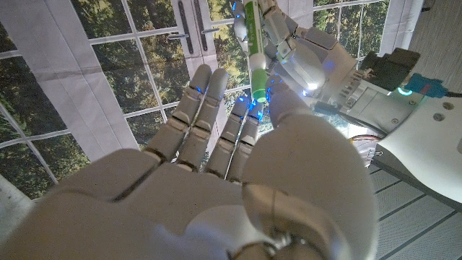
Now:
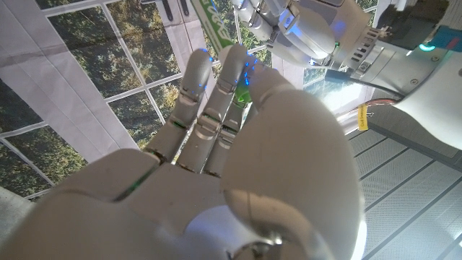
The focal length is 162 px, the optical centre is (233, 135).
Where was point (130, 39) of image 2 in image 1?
[154, 66]
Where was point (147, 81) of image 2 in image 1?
[163, 102]
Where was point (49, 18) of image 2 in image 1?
[93, 45]
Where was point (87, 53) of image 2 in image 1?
[117, 75]
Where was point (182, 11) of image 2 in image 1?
[201, 47]
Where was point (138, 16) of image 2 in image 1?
[164, 48]
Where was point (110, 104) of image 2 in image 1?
[127, 119]
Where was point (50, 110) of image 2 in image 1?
[75, 119]
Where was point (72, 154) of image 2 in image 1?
[85, 162]
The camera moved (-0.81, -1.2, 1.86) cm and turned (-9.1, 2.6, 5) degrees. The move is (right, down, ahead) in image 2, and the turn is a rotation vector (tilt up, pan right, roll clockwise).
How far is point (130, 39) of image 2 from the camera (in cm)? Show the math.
In image 1: (154, 66)
Lens distortion: small, but non-square pixels can throw off triangulation
Depth ≈ 42.4 cm
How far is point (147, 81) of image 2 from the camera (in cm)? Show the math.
In image 1: (163, 102)
Lens distortion: small
Corrected for the turn = (163, 102) rotated by (9.1, -2.6, -5) degrees = (147, 80)
Shift in y = 80 - 81 = -1 px, too small to triangulate
Depth ≈ 48.7 cm
